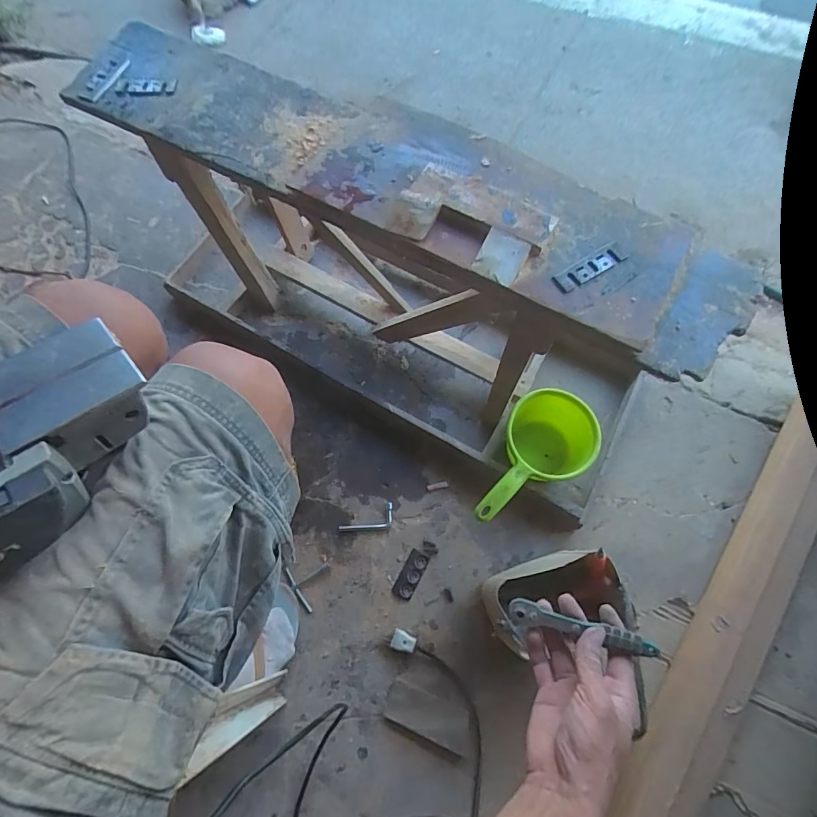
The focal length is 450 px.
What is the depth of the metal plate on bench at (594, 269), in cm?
46.8
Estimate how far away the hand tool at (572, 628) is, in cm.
45.0
